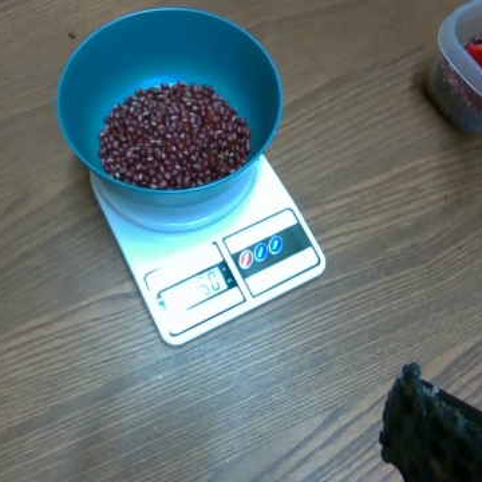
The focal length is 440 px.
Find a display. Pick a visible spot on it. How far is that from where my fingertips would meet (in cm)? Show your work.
Where the fingertips would meet: pixel (183, 396), depth ~ 9.5 cm
Display: pixel (205, 285), depth ~ 35.7 cm
Forward = object depth - fingertip depth = 35.7 - 9.5 = 26.2 cm
Right of the fingertips ~ 1.6 cm
Down from the fingertips ~ 0.2 cm
Total distance = sqrt(forward**2 + right**2 + down**2) = sqrt(26.2**2 + 1.6**2 + 0.2**2) = 26.2 cm
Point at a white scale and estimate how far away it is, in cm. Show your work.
Location: (220, 255)
Edges: (128, 263), (282, 186)
Size in the image = sqrt((282 - 128)**2 + (263 - 186)**2) = 172 px
Physical size ~ 15.1 cm
Depth = focal length * physical size / size in the image = 440 * 15.1 / 172 = 38.6 cm
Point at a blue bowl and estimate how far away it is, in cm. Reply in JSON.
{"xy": [161, 46], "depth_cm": 37.4}
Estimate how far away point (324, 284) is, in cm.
37.7
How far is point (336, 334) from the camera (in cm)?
36.1
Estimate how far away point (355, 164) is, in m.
0.420
